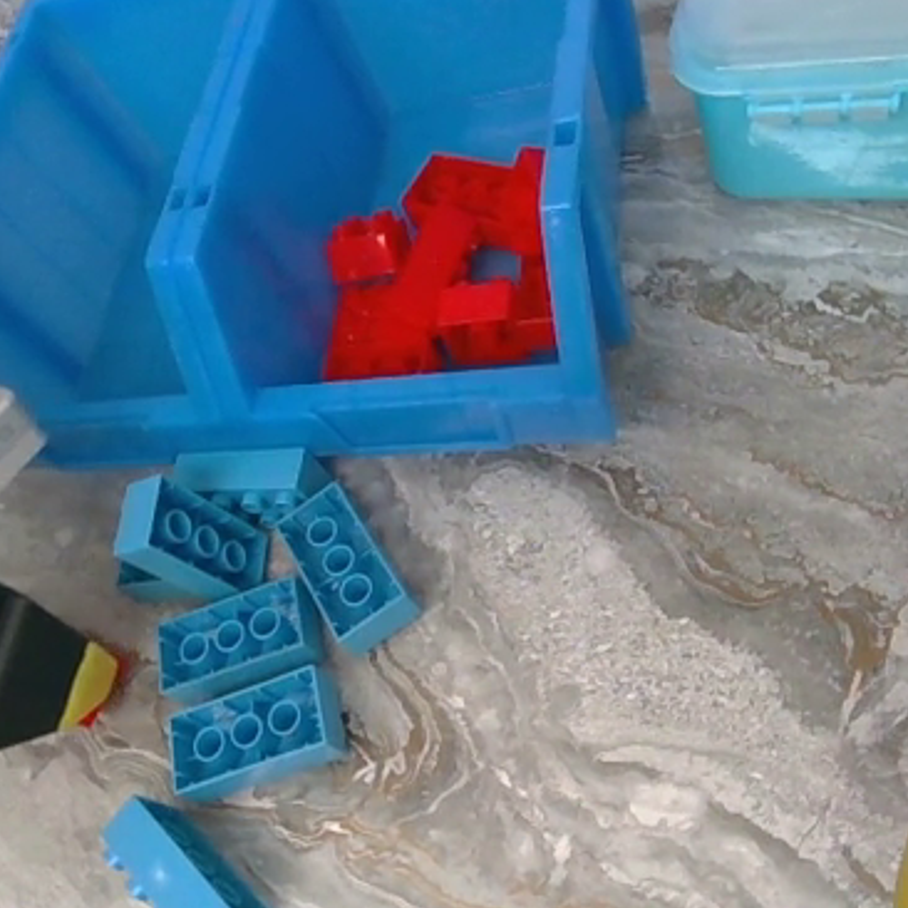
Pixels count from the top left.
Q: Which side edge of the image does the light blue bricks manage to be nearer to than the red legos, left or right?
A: left
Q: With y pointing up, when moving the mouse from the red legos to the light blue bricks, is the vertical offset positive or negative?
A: negative
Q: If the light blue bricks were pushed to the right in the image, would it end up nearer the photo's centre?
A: yes
